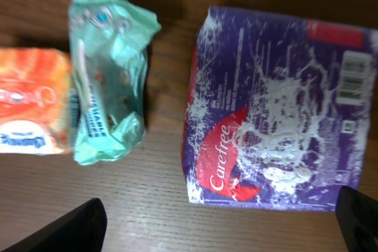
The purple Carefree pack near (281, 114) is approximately 11.8cm in width.
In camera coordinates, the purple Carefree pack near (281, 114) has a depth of 13.8cm.
